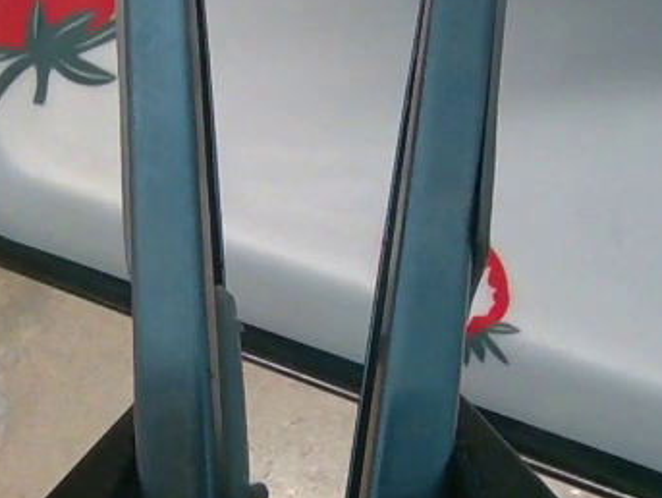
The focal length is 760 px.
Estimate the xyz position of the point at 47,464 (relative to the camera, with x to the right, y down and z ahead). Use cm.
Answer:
(-8.7, 6.5, 23.3)

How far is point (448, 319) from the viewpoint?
7.6 cm

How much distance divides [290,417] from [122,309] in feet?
0.17

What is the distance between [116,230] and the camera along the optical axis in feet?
0.67

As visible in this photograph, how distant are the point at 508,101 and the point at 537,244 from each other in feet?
0.11

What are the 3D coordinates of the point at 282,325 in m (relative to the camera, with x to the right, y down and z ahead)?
(-0.013, 0.019, 0.196)

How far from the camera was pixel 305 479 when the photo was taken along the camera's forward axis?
0.21 m

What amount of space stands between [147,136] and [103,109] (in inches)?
5.19

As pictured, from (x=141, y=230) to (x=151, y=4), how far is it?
2.5 centimetres

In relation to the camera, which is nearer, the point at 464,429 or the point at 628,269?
the point at 464,429

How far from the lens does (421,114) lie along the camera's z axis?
7.9 centimetres

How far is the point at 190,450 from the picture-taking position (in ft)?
0.24

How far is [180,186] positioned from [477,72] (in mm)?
33

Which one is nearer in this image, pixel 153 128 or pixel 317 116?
pixel 153 128

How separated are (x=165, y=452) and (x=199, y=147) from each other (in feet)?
0.10

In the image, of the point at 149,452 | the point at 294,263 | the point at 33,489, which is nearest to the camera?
the point at 149,452

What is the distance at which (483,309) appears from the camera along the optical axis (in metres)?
0.18

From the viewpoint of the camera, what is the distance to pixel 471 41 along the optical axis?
0.261 feet

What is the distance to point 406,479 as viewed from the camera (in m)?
0.07

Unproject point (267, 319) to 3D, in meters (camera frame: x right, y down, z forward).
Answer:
(-0.017, 0.018, 0.196)

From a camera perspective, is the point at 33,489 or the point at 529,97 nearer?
the point at 529,97

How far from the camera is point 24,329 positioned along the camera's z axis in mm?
226

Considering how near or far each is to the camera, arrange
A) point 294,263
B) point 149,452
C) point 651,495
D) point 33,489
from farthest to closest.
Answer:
point 33,489
point 294,263
point 651,495
point 149,452
